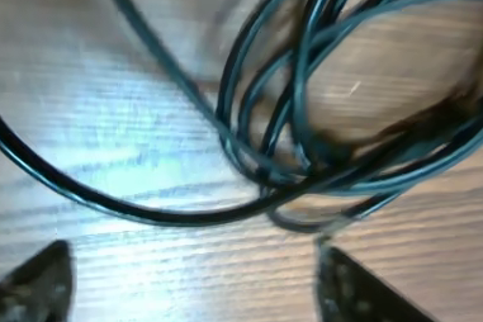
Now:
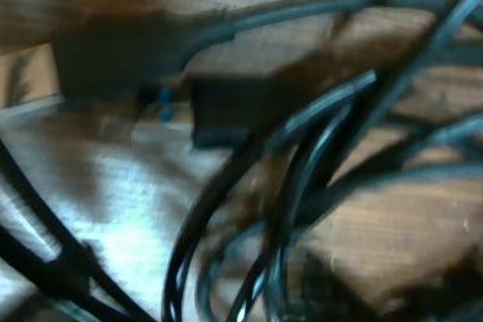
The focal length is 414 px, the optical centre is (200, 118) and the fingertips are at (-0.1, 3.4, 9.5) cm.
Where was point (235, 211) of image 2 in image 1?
[269, 43]
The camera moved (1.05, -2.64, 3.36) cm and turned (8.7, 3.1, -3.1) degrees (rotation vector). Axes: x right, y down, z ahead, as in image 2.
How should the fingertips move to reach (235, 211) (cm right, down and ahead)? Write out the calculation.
Match in image 1: (269, 43)
Lens distortion: small
Corrected for the turn = (269, 43) rotated by (-8.7, -3.1, 3.1) degrees = (247, 110)
Disparity in y = 110 - 211 = -101 px
Pixels from centre = 110 - 118 = -8 px
Depth = (focal length · move down - pixels from centre · move ahead) / disparity = (414 · (-2.64) - (-8) · 3.36) / (-101) = (-1092.96 - (-26.88)) / (-101) = -1066.08 / (-101) = 10.6 cm
Right of the camera = (x - centre x) · depth / focal length = (235 - 200) · 10.6 / 414 = 0.9 cm
Down from the camera = (y - centre y) · depth / focal length = (211 - 118) · 10.6 / 414 = 2.4 cm
Offset = (right, down, depth) - fingertips = (0.9, 2.4, 10.6) - (-0.1, 3.4, 9.5) = (1.0, -1.0, 1.1) cm
Between the fingers? maybe
